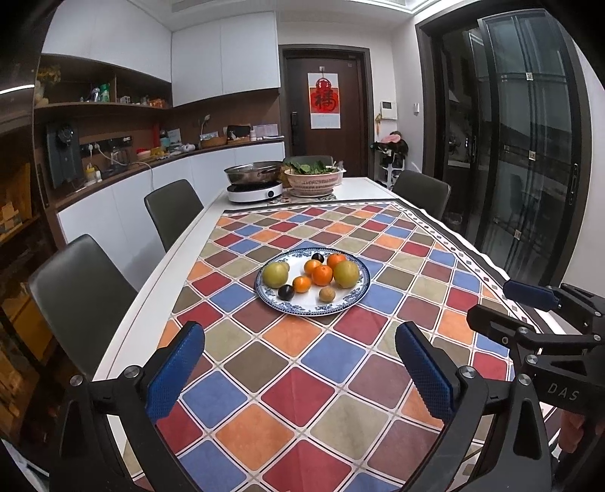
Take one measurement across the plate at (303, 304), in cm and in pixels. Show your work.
Physical size ≈ 21.7 cm
Opposite edges: (255, 281), (369, 281)
Size in the image = 369 − 255 = 114 px
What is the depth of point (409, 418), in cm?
20.1
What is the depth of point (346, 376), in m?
0.27
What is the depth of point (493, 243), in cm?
120.2
